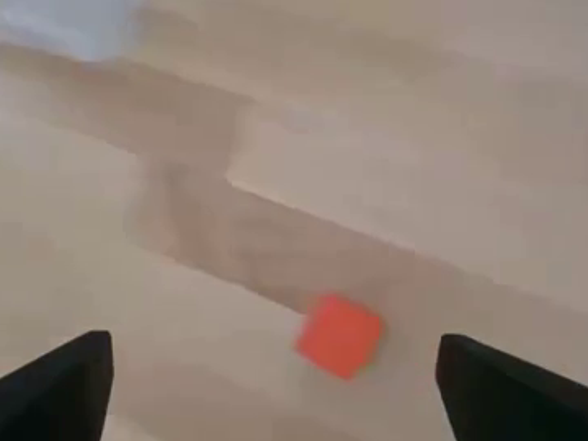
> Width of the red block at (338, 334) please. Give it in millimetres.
37 mm
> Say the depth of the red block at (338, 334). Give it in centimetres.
25.8 cm
